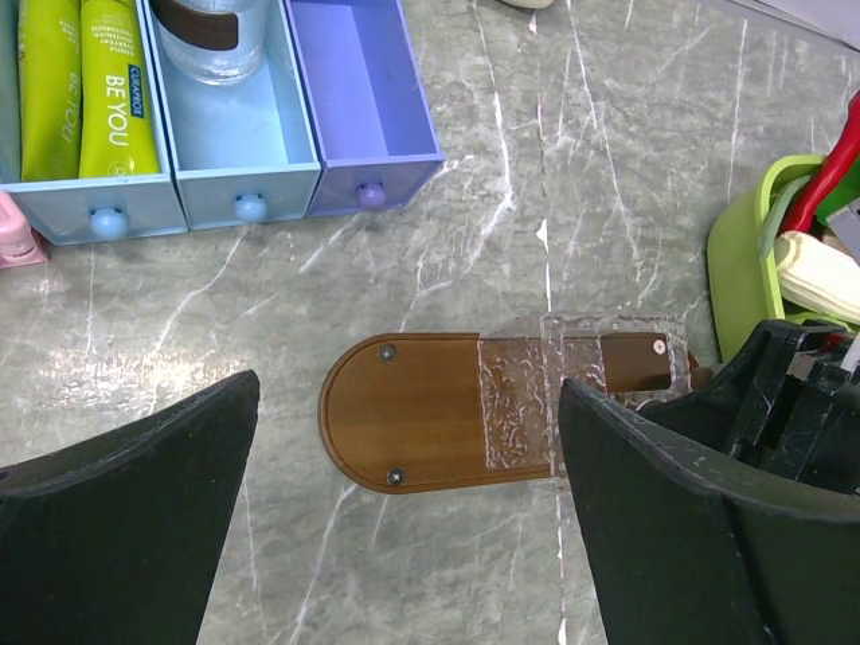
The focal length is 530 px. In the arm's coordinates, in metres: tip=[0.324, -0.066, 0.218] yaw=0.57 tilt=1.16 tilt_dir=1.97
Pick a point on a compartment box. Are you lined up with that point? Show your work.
Compartment box: at (378, 144)
Where the gripper would land, going straight down: (305, 425)
Offset right in the image: about 0.036 m
Offset up in the image: about 0.203 m
Image right, in the arm's axes = (cos(yaw), sin(yaw)) = (cos(0.57), sin(0.57)) = (0.842, 0.540)
Image up, in the arm's axes = (-sin(yaw), cos(yaw)) = (-0.540, 0.842)
Move = offset right * image right + offset up * image up = 0.036 * (0.842, 0.540) + 0.203 * (-0.540, 0.842) = (-0.079, 0.190) m
Goal = tip + move = (0.324, -0.066) + (-0.079, 0.190) = (0.245, 0.124) m
Distance to move = sqrt((-0.079)^2 + 0.190^2) = 0.206 m
Lined up (within 0.02 m)? 0.206 >= 0.02, so no
